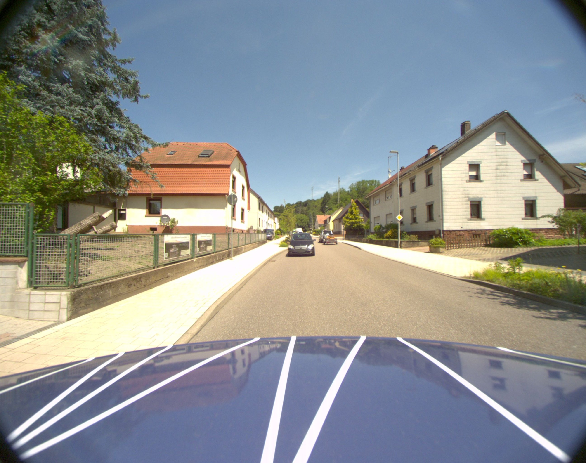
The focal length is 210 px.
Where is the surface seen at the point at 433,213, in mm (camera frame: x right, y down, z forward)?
(12494, -1851, 18403)

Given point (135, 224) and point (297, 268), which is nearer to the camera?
point (297, 268)

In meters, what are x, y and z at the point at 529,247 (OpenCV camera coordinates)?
(13.55, 0.77, 11.86)

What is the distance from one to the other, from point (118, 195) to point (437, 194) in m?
21.1

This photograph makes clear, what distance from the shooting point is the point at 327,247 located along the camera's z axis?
22.3m

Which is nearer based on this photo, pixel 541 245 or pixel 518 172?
pixel 541 245

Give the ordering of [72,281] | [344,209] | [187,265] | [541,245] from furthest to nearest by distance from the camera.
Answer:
[344,209]
[541,245]
[187,265]
[72,281]

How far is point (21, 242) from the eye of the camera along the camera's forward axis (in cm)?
321

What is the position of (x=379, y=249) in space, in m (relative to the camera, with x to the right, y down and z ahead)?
(7.16, 1.34, 17.27)

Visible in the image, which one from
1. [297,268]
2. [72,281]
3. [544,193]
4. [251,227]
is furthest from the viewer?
[251,227]

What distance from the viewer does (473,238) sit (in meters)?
13.6

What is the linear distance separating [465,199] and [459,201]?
51cm

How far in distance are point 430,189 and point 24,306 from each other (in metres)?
22.5

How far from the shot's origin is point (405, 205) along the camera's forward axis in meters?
22.2

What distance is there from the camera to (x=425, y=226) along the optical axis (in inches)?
742

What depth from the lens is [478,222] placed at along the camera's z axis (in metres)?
16.4

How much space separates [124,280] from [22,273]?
1.40 meters

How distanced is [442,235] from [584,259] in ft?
26.4

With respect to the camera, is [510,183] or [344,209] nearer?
[510,183]

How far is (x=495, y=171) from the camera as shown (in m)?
16.4

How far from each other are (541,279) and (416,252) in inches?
381

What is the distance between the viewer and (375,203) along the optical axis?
30.9 m

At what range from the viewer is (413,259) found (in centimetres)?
1131
